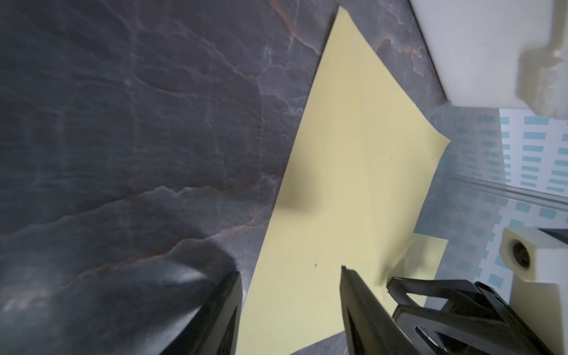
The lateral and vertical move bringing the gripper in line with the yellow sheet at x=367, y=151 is 5.5 centimeters to the right and 3.9 centimeters up.
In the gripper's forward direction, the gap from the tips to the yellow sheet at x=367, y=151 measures 6.5 centimeters.
